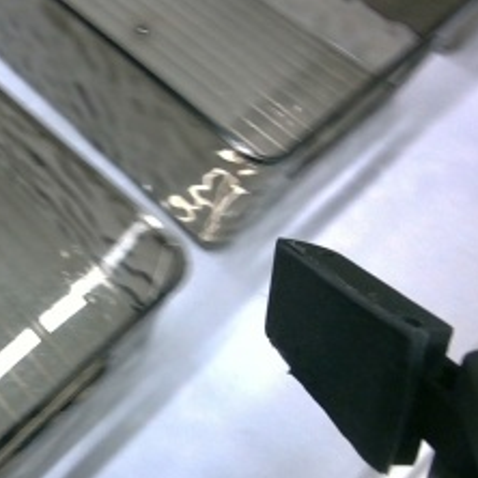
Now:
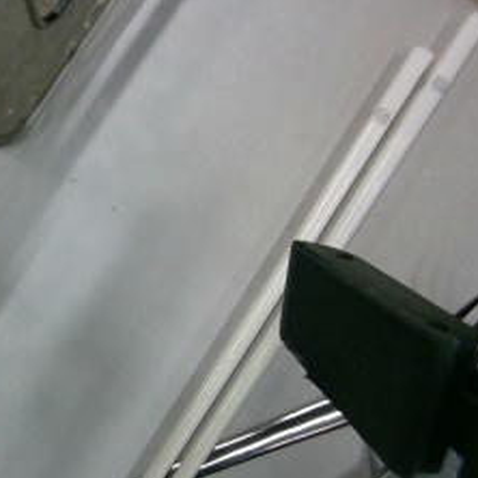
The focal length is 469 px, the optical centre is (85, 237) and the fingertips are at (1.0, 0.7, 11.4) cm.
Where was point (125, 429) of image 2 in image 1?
out of view
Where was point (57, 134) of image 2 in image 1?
[255, 255]
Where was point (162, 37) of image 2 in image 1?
[350, 207]
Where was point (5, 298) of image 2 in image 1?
[191, 375]
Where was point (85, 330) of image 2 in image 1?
[245, 410]
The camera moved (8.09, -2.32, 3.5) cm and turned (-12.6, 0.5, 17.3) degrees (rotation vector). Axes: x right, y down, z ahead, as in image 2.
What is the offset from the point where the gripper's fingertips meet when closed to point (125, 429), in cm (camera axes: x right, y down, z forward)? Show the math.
Match in image 1: out of view, so can't triangulate
Estimated depth ≈ 15.5 cm
Right of the camera = (x − centre x) × depth ÷ focal length = (125 − 85) × 15.5 ÷ 469 = 1.3 cm
Down from the camera = (y − centre y) × depth ÷ focal length = (429 − 237) × 15.5 ÷ 469 = 6.3 cm
From the fingertips = (right, down, depth) − fingertips = (1.3, 6.3, 15.5) − (1.0, 0.7, 11.4) = (0.3, 5.6, 4.1) cm
If I closed now, would that point be between the fingertips? no
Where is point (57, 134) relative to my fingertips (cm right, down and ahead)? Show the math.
Match in image 1: (255, 255)
Lens distortion: small
With the camera's turn undone = (255, 255) rotated by (12.6, -0.5, -17.3) degrees = (237, 100)
Shift in x = 237 − 57 = 180 px
Pixels from centre = 237 − 85 = 152 px
Depth = (focal length × move right − pixels from centre × move ahead) ÷ shift = (469 × 8.09 − 152 × 3.5) ÷ 180 = (3794.21 − 532) ÷ 180 = 3262.21 ÷ 180 = 18.1 cm
Right of the camera = (x − centre x) × depth ÷ focal length = (57 − 85) × 18.1 ÷ 469 = -1.1 cm
Down from the camera = (y − centre y) × depth ÷ focal length = (134 − 237) × 18.1 ÷ 469 = -4.0 cm
From the fingertips = (right, down, depth) − fingertips = (-1.1, -4.0, 18.1) − (1.0, 0.7, 11.4) = (-2.1, -4.7, 6.7) cm
If I closed now, would that point be between the fingertips? no
